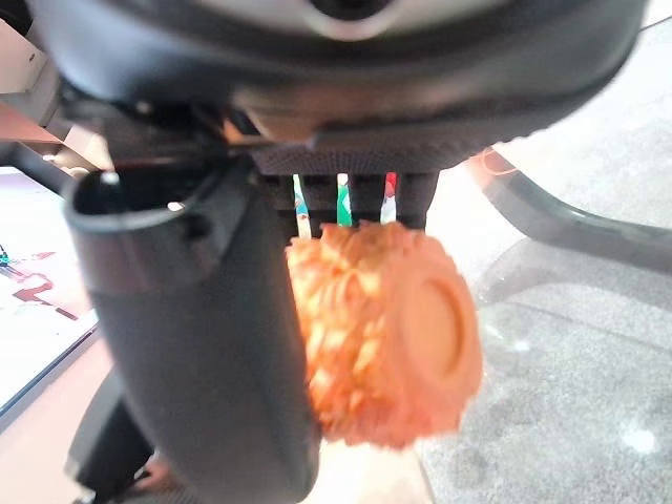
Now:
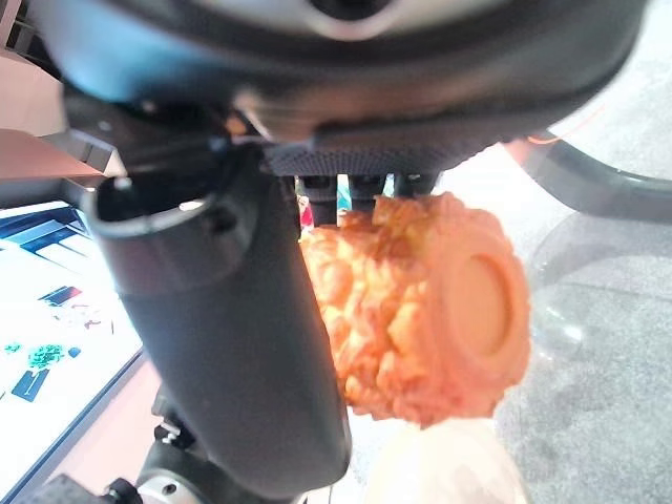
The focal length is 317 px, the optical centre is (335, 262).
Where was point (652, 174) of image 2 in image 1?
[596, 210]
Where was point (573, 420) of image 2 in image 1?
[504, 432]
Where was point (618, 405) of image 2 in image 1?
[545, 421]
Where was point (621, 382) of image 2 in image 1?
[548, 400]
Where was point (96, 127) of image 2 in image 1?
on the gripper
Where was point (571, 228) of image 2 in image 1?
[521, 252]
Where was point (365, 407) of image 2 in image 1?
moved
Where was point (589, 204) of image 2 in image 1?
[539, 231]
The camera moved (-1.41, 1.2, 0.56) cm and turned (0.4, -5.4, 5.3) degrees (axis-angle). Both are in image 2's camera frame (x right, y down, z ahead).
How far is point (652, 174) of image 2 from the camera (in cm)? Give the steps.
In image 1: (596, 210)
Lens distortion: small
Without the rotation = (596, 210) rotated by (-0.4, 5.4, -5.3) degrees = (643, 180)
Shift in x = 643 − 652 = -9 px, too small to triangulate
Estimated depth ≈ 54.5 cm
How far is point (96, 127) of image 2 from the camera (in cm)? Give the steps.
In image 1: it moves with the camera, so can't triangulate
Estimated depth ≈ 4.9 cm
